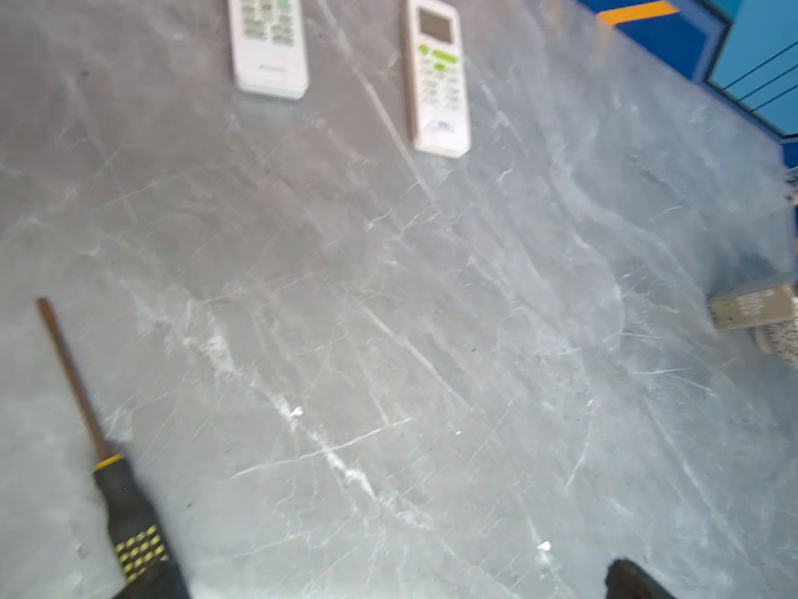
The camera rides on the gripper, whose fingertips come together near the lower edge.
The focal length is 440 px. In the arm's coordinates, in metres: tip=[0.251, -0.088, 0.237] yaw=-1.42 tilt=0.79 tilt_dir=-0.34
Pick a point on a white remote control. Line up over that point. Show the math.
White remote control: at (264, 3)
Going straight down, the gripper lands at: (243, 485)
Gap right in the image ≈ -0.008 m, ignoring height (the point only appears right of the landing spot because of the viewpoint)
Gap up in the image ≈ 0.332 m
Image right, in the arm's axes = (cos(yaw), sin(yaw)) = (cos(-1.42), sin(-1.42)) = (0.150, -0.989)
Image up, in the arm's axes = (-sin(yaw), cos(yaw)) = (0.989, 0.150)
Move = gap right · image right + gap up · image up = -0.008 · (0.150, -0.989) + 0.332 · (0.989, 0.150) = (0.327, 0.058) m
New position = tip + move = (0.251, -0.088) + (0.327, 0.058) = (0.578, -0.030) m
Distance to move = √(0.327² + 0.058²) = 0.332 m
Already lined up (within 0.02 m)? 0.332 ≥ 0.02, so no
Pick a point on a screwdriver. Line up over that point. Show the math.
Screwdriver: at (137, 534)
Going straight down, the gripper lands at: (243, 485)
Gap right in the image ≈ -0.058 m
Gap up in the image ≈ -0.020 m
Image right, in the arm's axes = (cos(yaw), sin(yaw)) = (cos(-1.42), sin(-1.42)) = (0.150, -0.989)
Image up, in the arm's axes = (-sin(yaw), cos(yaw)) = (0.989, 0.150)
Move = gap right · image right + gap up · image up = -0.058 · (0.150, -0.989) + (-0.020) · (0.989, 0.150) = (-0.028, 0.054) m
New position = tip + move = (0.251, -0.088) + (-0.028, 0.054) = (0.223, -0.034) m
Distance to move = √((-0.028)² + 0.054²) = 0.061 m
Already lined up (within 0.02 m)? 0.061 ≥ 0.02, so no
